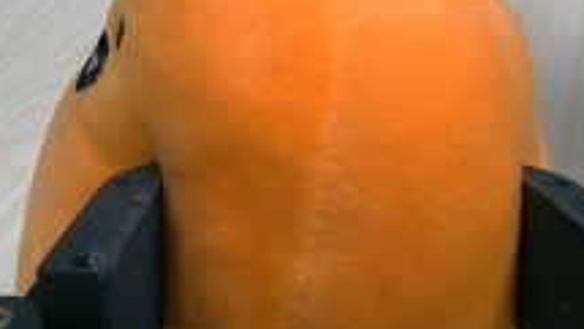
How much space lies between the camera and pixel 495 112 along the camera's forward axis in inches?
3.20

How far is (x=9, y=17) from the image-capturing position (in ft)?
0.97

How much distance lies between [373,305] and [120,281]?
3.1cm

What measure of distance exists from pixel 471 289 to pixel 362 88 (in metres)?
0.03

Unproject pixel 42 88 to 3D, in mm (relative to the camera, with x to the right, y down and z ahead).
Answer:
(-111, -34, 260)

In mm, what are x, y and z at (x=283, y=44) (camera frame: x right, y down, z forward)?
(-1, -15, 73)

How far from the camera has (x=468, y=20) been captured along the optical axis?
81 mm

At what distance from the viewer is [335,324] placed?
0.07 meters

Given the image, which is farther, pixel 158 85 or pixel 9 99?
pixel 9 99

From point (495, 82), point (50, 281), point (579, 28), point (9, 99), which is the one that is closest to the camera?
point (50, 281)

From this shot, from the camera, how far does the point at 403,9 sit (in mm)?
77

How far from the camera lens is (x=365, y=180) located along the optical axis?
0.07 meters

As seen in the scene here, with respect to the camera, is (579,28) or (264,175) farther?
(579,28)

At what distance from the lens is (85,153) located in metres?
0.09

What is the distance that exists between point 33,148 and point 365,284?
0.20 metres

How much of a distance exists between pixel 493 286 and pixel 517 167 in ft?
0.06

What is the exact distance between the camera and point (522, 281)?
87 millimetres

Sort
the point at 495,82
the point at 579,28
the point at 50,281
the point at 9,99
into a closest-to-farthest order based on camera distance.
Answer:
the point at 50,281 < the point at 495,82 < the point at 9,99 < the point at 579,28

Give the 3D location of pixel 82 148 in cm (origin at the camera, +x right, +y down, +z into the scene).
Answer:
(-3.3, -0.3, 9.2)

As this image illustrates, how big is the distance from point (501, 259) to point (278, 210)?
0.03 meters

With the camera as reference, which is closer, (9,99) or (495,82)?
(495,82)

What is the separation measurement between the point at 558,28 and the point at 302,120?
28.1 cm

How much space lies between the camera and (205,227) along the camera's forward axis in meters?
0.08
